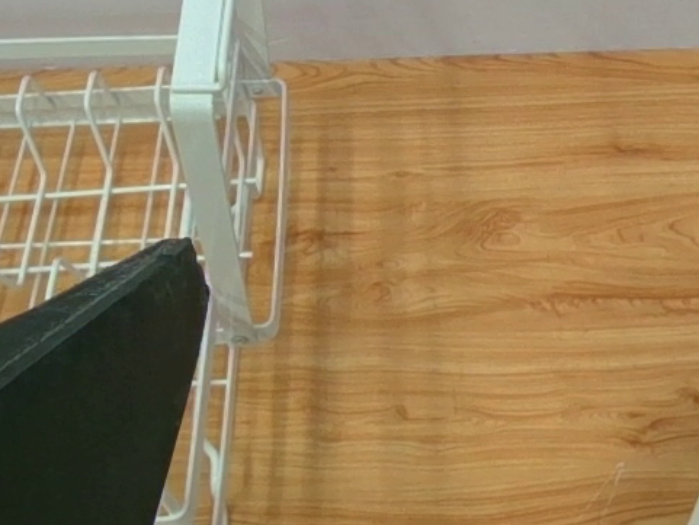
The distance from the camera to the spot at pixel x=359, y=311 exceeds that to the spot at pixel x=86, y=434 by 436 mm.
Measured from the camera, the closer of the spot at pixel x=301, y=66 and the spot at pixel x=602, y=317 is the spot at pixel x=602, y=317.
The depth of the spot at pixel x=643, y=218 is 568 mm.
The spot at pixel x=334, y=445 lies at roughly 509 mm from the camera.
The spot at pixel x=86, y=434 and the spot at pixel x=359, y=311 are 437 mm apart.
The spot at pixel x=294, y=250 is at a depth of 574 mm.
